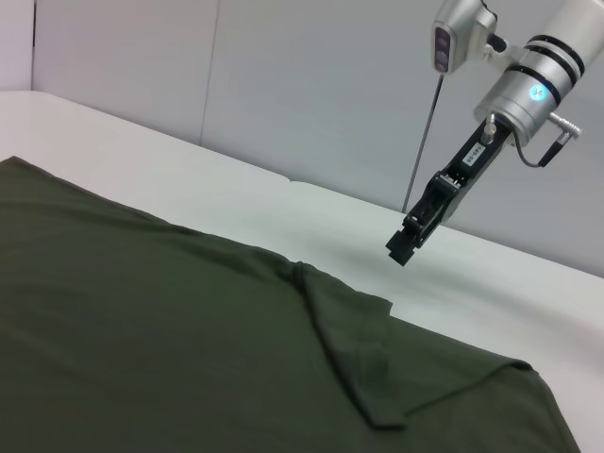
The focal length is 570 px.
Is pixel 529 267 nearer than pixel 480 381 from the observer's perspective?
No

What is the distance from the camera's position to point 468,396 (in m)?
0.44

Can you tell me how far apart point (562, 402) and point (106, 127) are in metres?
0.81

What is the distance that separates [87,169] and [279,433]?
530mm

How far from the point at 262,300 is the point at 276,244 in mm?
148

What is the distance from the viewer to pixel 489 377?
1.543 ft

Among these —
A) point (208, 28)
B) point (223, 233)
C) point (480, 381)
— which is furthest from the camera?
point (208, 28)

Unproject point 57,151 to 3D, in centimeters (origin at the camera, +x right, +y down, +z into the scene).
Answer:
(-33.6, -11.1, 81.6)

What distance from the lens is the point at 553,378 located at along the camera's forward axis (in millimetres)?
498

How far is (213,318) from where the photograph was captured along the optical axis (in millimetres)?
473

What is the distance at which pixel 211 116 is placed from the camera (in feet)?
3.26

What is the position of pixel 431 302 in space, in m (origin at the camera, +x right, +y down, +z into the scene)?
(0.140, 0.074, 0.594)

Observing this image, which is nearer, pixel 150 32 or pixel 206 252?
pixel 206 252

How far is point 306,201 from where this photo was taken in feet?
2.75

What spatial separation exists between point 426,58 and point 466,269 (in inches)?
12.36

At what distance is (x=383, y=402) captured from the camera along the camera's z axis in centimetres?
41.2

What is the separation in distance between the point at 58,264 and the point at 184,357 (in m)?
0.17

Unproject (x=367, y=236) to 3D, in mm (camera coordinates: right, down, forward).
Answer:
(94, 8, 749)

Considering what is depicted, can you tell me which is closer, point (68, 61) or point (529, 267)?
point (529, 267)

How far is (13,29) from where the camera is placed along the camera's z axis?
1045mm

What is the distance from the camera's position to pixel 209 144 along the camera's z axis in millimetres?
1009

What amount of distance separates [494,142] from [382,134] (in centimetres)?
37.0

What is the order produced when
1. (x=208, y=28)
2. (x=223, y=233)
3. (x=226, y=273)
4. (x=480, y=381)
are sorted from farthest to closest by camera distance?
(x=208, y=28) > (x=223, y=233) > (x=226, y=273) > (x=480, y=381)
